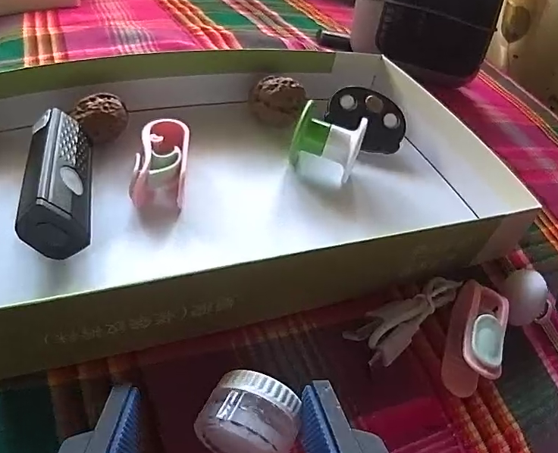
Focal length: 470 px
Q: What depth does the camera see the spot at (106, 27) at?
[a] 170 mm
[b] 313 mm
A: [b] 313 mm
Q: Out of the spot at (133, 222) and the spot at (192, 149), which is closer in?
[a] the spot at (133, 222)
[b] the spot at (192, 149)
A: [a] the spot at (133, 222)
Q: If I'm looking through this camera, how far away is the spot at (330, 87)?
[a] 501 mm
[b] 285 mm
A: [b] 285 mm
Q: Please report the distance between the lens and the spot at (190, 428).
[a] 522 mm
[b] 206 mm
[c] 129 mm
[d] 328 mm
A: [c] 129 mm
Q: If you stretched a string from the spot at (136, 364) straight to the spot at (133, 222), how long would it be?
[a] 63 mm
[b] 119 mm
A: [a] 63 mm
Q: At what distance from the camera does the spot at (336, 326) appear?
[a] 170 mm
[b] 57 mm
[c] 99 mm
A: [a] 170 mm
